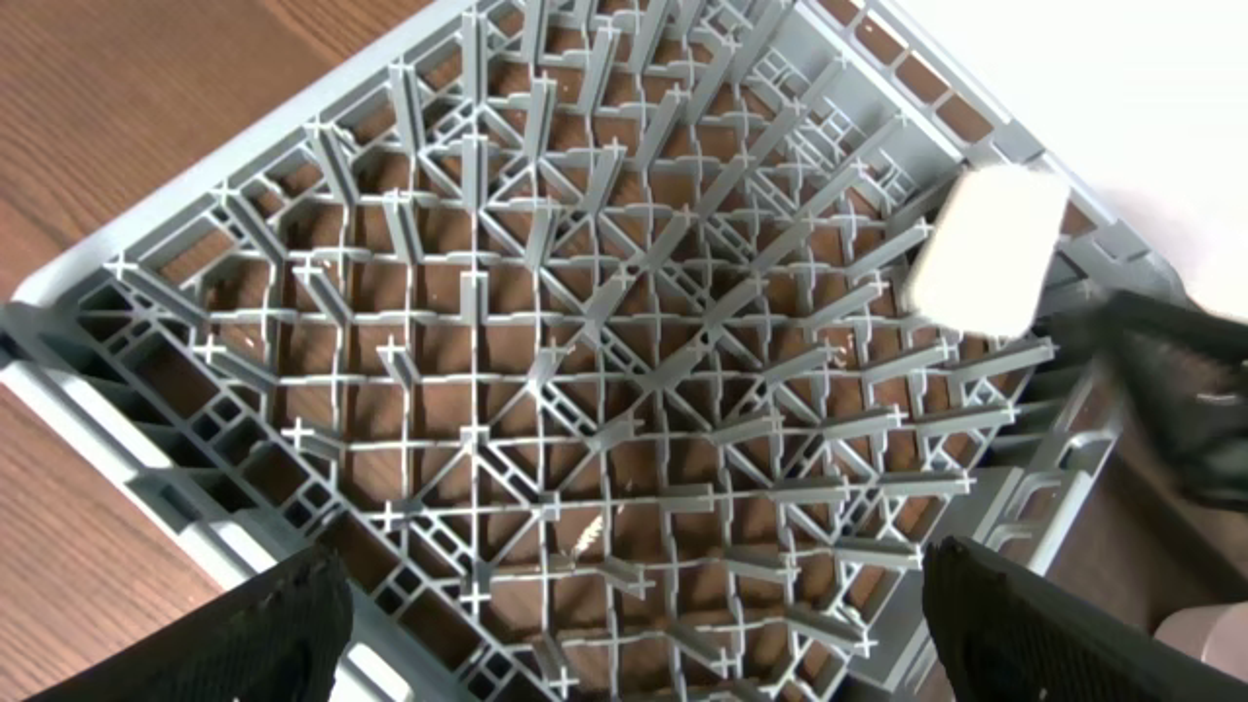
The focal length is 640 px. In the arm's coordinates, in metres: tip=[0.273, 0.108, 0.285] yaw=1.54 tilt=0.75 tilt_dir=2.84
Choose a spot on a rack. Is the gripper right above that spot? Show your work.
Rack: pixel (117, 371)
Spot straight below the gripper: (503, 533)
Offset right in the image ≈ -0.208 m
Offset up in the image ≈ 0.081 m
Image right, in the arm's axes = (cos(yaw), sin(yaw)) = (cos(1.54), sin(1.54)) = (0.031, 1.000)
Image up, in the arm's axes = (-sin(yaw), cos(yaw)) = (-1.000, 0.031)
Move = offset right · image right + offset up · image up = -0.208 · (0.031, 1.000) + 0.081 · (-1.000, 0.031) = (-0.087, -0.205) m
Target = tip + move = (0.273, 0.108) + (-0.087, -0.205) = (0.186, -0.097) m
Length of the move = √((-0.087)² + (-0.205)²) = 0.223 m
Lined up (within 0.02 m)? 0.223 ≥ 0.02, so no
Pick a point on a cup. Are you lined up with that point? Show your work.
Cup: pixel (991, 242)
Spot straight below the gripper: (503, 533)
Offset right in the image ≈ 0.267 m
Offset up in the image ≈ 0.167 m
Image right, in the arm's axes = (cos(yaw), sin(yaw)) = (cos(1.54), sin(1.54)) = (0.031, 1.000)
Image up, in the arm's axes = (-sin(yaw), cos(yaw)) = (-1.000, 0.031)
Move = offset right · image right + offset up · image up = 0.267 · (0.031, 1.000) + 0.167 · (-1.000, 0.031) = (-0.159, 0.272) m
Target = tip + move = (0.273, 0.108) + (-0.159, 0.272) = (0.114, 0.380) m
Length of the move = √((-0.159)² + 0.272²) = 0.315 m
Lined up (within 0.02 m)? 0.315 ≥ 0.02, so no
